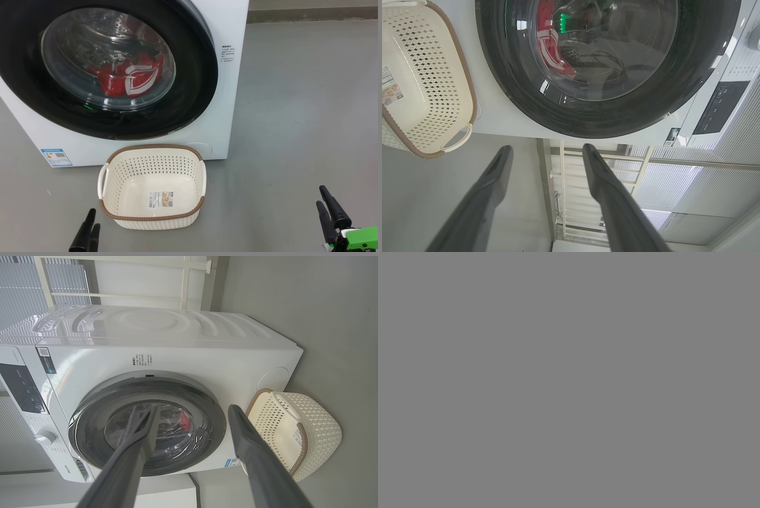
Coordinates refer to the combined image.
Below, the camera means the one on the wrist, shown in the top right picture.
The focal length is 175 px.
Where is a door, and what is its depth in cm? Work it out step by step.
Location: (495, 65)
Opposite edges: (489, 66), (710, 66)
Size in pixels = 710 - 489 = 221 px
Physical size ≈ 45.8 cm
Depth = focal length · physical size / size in pixels = 175 · 45.8 / 221 = 36.3 cm
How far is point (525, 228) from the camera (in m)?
1.531
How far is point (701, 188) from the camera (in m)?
1.990
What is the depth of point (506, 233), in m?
1.123
